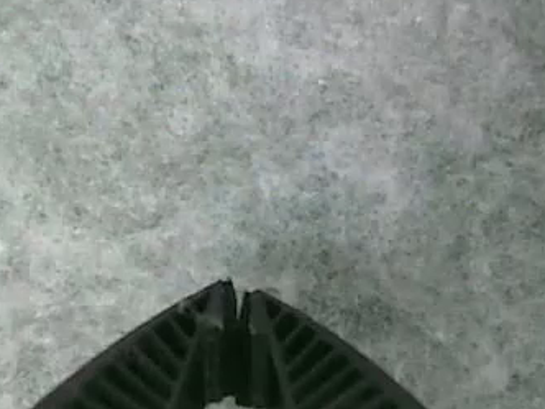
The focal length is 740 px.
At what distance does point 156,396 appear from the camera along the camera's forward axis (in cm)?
10.0

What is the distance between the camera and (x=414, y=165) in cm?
13.5

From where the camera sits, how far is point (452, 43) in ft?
0.45

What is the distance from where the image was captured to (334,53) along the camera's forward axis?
13.7cm

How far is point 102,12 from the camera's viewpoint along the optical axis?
140 millimetres

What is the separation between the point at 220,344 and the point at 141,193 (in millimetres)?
36

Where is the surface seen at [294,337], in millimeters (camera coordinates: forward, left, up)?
(113, -3, -20)

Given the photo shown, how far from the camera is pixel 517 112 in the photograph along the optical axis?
0.443 feet

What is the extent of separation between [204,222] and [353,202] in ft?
0.09

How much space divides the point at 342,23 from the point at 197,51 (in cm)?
2.8

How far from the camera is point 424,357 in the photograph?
5.22 inches

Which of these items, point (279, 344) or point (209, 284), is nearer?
point (279, 344)

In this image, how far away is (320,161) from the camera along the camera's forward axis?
136 millimetres

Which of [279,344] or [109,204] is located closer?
[279,344]

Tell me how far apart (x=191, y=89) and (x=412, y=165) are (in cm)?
4.3

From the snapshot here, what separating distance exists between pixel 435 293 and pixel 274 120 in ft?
0.14

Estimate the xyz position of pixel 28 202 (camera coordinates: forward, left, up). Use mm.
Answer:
(137, 44, 0)

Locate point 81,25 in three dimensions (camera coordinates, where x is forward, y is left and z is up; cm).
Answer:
(13.9, 3.6, 3.4)

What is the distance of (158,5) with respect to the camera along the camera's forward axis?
139 mm

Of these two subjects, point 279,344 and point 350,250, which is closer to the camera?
point 279,344
